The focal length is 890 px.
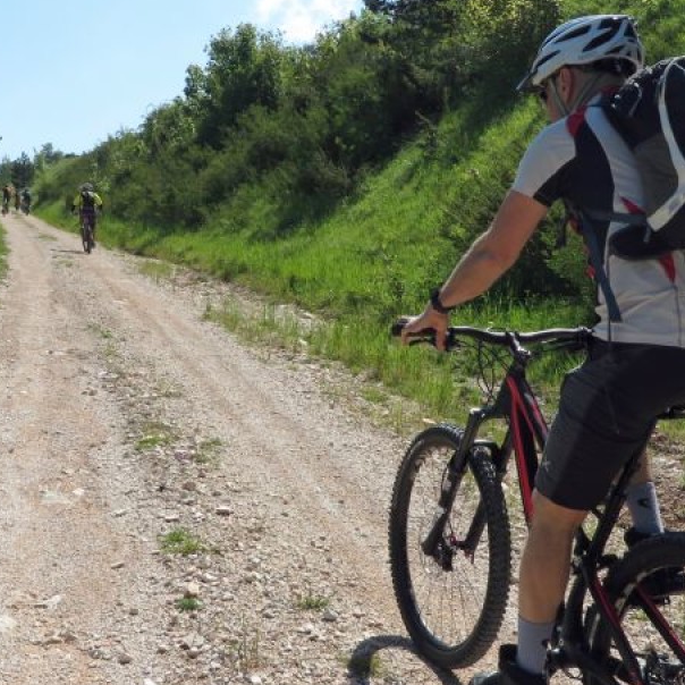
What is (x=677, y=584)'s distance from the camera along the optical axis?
270 centimetres

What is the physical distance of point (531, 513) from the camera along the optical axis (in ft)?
10.1

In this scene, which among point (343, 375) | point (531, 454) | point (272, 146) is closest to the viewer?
point (531, 454)

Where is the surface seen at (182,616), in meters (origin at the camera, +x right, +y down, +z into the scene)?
(-0.80, 1.36, 4.36)

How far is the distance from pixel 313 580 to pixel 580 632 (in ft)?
6.83

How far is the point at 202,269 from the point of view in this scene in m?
20.2

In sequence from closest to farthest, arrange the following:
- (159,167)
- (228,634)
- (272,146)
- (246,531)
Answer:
(228,634) → (246,531) → (272,146) → (159,167)

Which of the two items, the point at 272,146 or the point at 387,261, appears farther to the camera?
the point at 272,146

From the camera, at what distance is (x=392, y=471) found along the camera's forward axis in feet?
22.0

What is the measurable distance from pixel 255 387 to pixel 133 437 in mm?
2055

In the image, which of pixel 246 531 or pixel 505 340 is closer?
pixel 505 340

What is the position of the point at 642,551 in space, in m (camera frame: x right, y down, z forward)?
(0.92, 0.64, 2.73)

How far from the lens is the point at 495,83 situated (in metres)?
20.3

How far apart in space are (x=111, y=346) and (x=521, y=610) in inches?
343

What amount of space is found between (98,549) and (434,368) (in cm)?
510

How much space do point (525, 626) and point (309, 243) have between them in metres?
16.8

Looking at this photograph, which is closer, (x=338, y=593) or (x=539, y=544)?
(x=539, y=544)

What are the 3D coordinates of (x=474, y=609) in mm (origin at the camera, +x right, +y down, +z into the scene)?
(568, 1150, 3794)

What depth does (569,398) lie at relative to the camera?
8.94 ft

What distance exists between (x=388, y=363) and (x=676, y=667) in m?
7.17

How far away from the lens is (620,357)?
2.60 meters

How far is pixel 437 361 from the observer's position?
9.80 metres

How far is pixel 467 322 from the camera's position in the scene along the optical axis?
11.0 m
